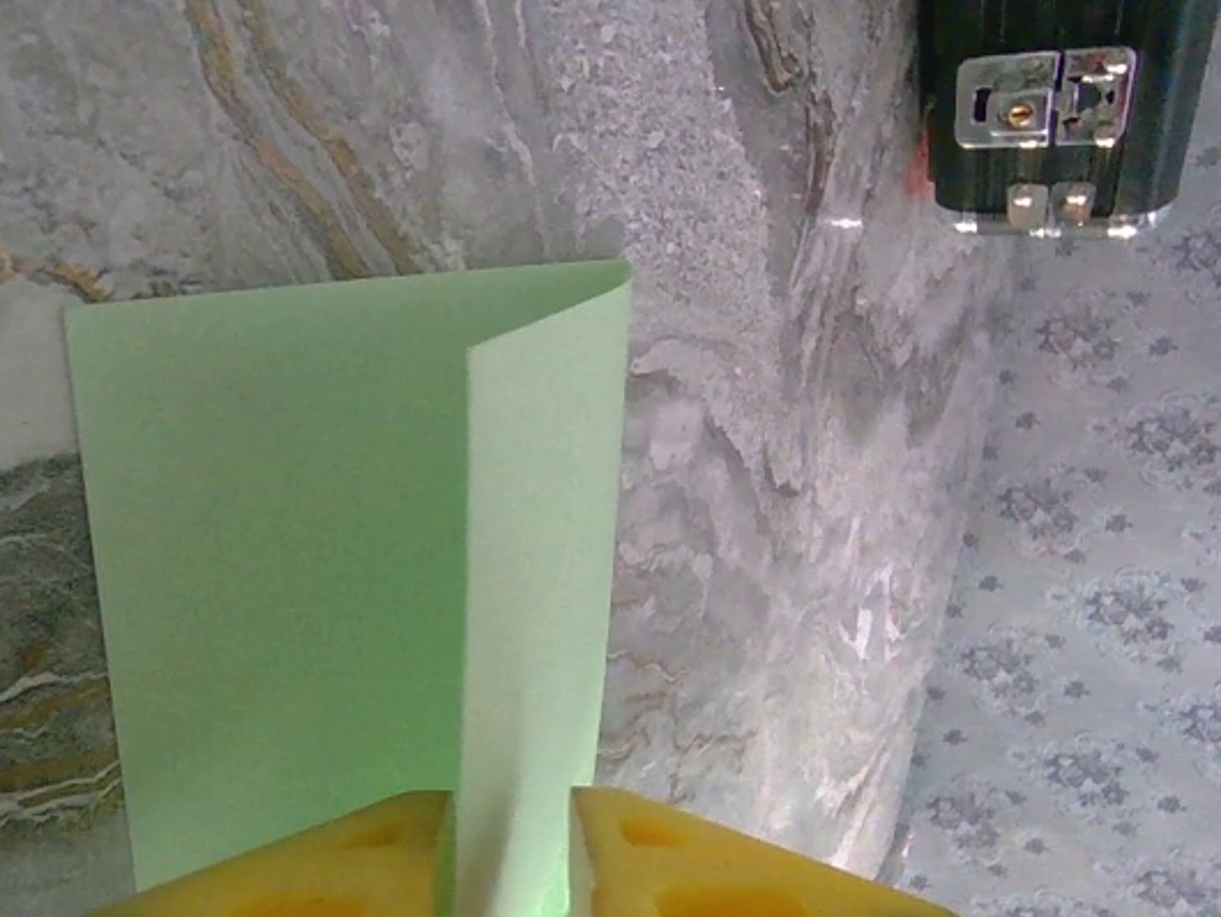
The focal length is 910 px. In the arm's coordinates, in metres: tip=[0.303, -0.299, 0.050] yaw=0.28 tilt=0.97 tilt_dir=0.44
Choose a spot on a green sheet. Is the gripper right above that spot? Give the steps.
Green sheet: at (353, 480)
Where the gripper would land: (350, 766)
Error right in the image ≈ 0.003 m
Error up in the image ≈ 0.035 m
Image right, in the arm's axes = (cos(yaw), sin(yaw)) = (cos(0.28), sin(0.28)) = (0.961, 0.276)
Image up, in the arm's axes = (-sin(yaw), cos(yaw)) = (-0.276, 0.961)
Move = error right × image right + error up × image up = 0.003 × (0.961, 0.276) + 0.035 × (-0.276, 0.961) = (-0.007, 0.034) m
New position = tip + move = (0.303, -0.299) + (-0.007, 0.034) = (0.296, -0.265) m
Distance to move = √((-0.007)² + 0.034²) = 0.035 m
Lined up (within 0.02 m)? 0.035 ≥ 0.02, so no
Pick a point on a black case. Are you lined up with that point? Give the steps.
Black case: at (1060, 54)
Where the gripper would land: (350, 766)
Error right in the image ≈ 0.229 m
Error up in the image ≈ 0.101 m
Image right, in the arm's axes = (cos(yaw), sin(yaw)) = (cos(0.28), sin(0.28)) = (0.961, 0.276)
Image up, in the arm's axes = (-sin(yaw), cos(yaw)) = (-0.276, 0.961)
Move = error right × image right + error up × image up = 0.229 × (0.961, 0.276) + 0.101 × (-0.276, 0.961) = (0.192, 0.160) m
New position = tip + move = (0.303, -0.299) + (0.192, 0.160) = (0.495, -0.139) m
Distance to move = √(0.192² + 0.160²) = 0.250 m
Lined up (within 0.02 m)? 0.250 ≥ 0.02, so no
